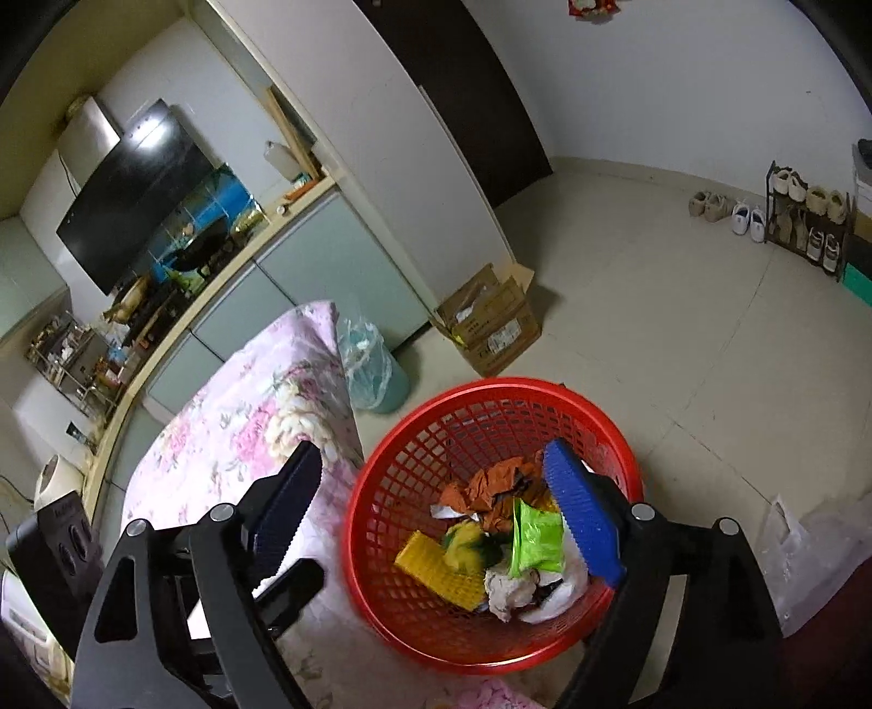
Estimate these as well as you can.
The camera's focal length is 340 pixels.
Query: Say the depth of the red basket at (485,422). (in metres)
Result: 0.267m
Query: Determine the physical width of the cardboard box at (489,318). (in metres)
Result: 0.310m
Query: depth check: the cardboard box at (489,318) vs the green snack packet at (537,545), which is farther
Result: the cardboard box
